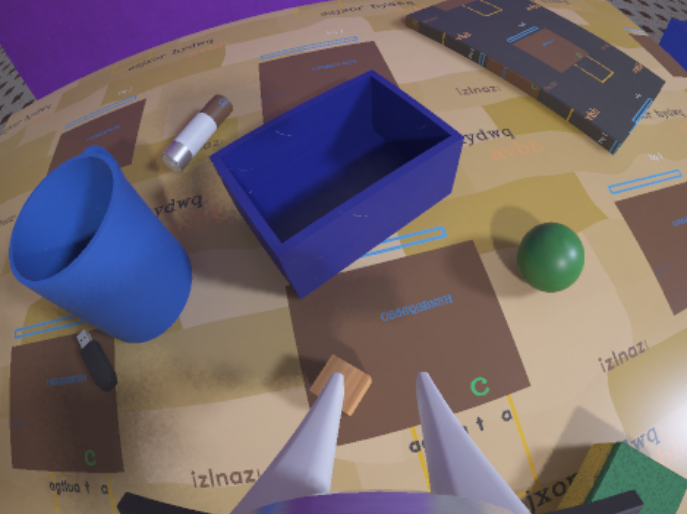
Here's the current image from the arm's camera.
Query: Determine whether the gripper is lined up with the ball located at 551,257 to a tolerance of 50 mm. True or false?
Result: false
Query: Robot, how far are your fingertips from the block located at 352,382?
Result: about 46 mm
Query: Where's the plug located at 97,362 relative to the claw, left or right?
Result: left
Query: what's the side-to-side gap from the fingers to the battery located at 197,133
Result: 138 mm to the left
